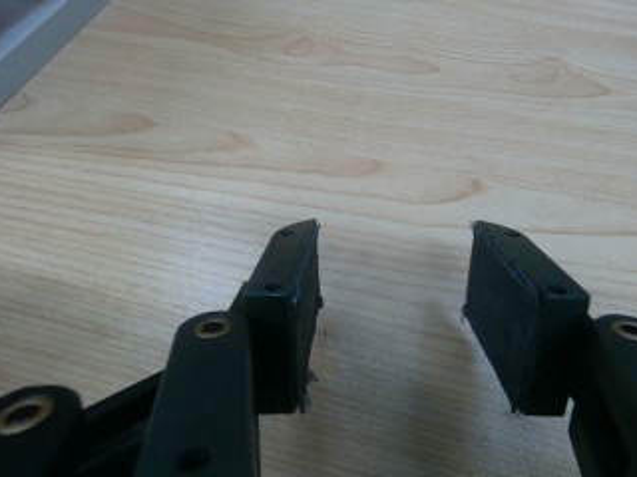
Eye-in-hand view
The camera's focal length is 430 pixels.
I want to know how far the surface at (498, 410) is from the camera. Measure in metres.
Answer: Maybe 0.102 metres.
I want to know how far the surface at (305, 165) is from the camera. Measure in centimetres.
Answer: Estimated at 14.8 centimetres.
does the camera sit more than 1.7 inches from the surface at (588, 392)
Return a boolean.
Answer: True
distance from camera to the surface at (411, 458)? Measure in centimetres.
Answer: Depth: 9.7 centimetres.
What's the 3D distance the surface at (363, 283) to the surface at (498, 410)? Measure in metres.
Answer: Roughly 0.047 metres in a straight line.
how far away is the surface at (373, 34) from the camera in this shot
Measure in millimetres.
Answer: It's about 187 millimetres away.
